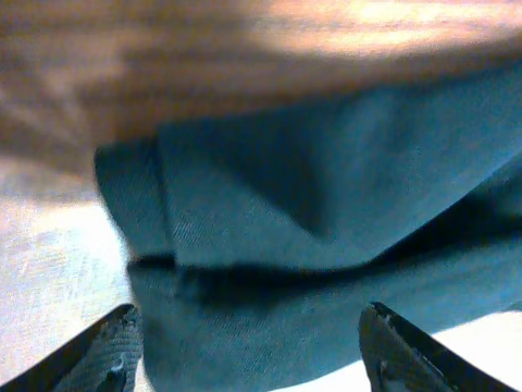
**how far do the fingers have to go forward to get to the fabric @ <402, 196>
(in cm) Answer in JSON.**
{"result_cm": 5.9}

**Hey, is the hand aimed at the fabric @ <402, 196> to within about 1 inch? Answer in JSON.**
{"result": false}

